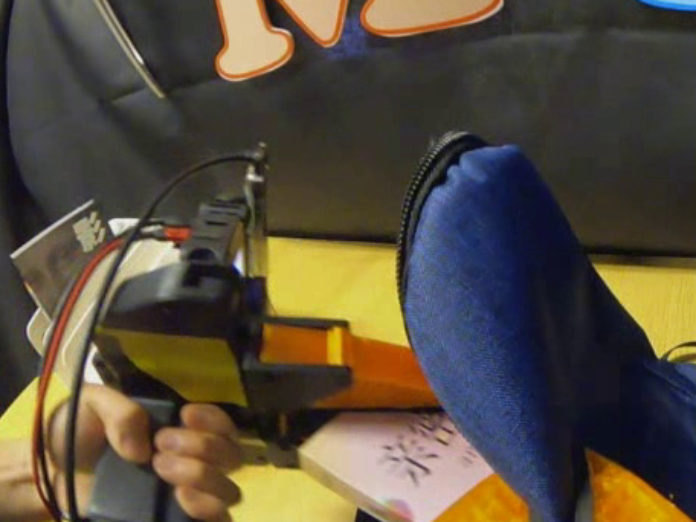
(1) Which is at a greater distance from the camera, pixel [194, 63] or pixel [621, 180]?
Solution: Pixel [194, 63]
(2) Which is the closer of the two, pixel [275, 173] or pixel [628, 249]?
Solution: Pixel [628, 249]
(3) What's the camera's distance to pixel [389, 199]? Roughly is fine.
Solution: 0.63 m
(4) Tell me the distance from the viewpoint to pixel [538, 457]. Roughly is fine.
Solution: 0.10 m
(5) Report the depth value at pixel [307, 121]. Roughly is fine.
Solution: 0.62 m
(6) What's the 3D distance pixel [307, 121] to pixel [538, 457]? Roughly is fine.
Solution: 0.58 m
